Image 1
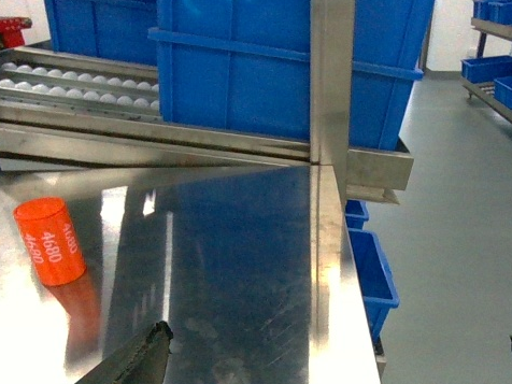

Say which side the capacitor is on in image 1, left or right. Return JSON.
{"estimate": "left"}
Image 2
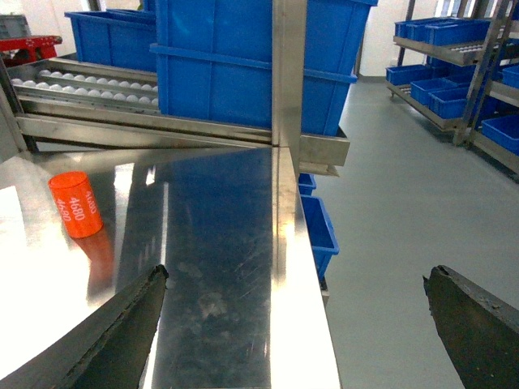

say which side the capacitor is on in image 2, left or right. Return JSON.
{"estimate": "left"}
